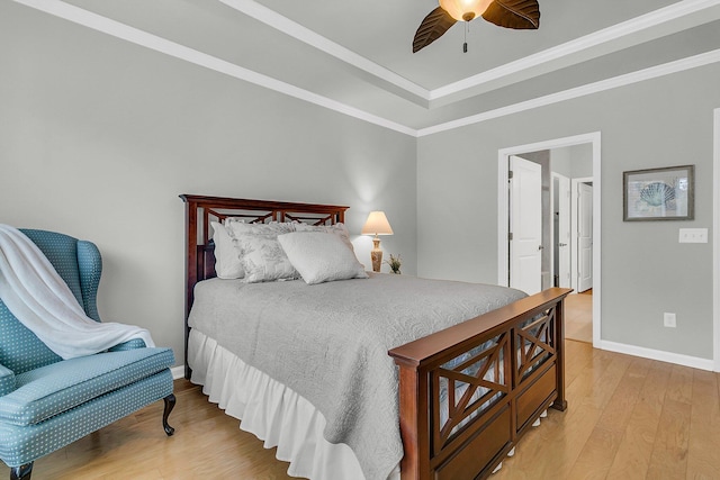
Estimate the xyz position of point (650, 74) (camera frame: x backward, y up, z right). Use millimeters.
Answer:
(-3025, 1401, 2464)

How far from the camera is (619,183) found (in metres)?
3.21

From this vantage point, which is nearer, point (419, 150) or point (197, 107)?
point (197, 107)

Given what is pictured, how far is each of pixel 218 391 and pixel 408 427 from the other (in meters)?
1.44

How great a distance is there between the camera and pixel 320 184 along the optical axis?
3.65m

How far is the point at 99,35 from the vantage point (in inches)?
92.0

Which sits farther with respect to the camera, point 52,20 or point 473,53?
point 473,53

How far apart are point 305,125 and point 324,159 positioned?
15.1 inches

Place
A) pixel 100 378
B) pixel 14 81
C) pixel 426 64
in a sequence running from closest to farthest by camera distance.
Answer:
pixel 100 378
pixel 14 81
pixel 426 64

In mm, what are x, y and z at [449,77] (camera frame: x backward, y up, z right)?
(-3520, 1608, 882)

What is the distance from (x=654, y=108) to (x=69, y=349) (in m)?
4.45

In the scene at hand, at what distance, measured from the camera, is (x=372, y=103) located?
3785mm

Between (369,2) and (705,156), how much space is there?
285 centimetres

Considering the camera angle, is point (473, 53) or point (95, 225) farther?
point (473, 53)

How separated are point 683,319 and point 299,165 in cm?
355

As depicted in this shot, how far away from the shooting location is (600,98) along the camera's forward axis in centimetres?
331

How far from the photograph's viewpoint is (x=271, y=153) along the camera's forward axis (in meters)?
3.24

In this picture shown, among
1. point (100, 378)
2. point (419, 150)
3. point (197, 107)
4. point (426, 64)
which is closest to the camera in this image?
point (100, 378)

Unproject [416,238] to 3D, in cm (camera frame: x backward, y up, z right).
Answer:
(-484, 2, 77)

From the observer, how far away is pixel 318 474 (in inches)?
54.7

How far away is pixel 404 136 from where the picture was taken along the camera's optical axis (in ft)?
15.1

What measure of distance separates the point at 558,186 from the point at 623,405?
14.9 ft

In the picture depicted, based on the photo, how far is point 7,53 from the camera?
204 cm
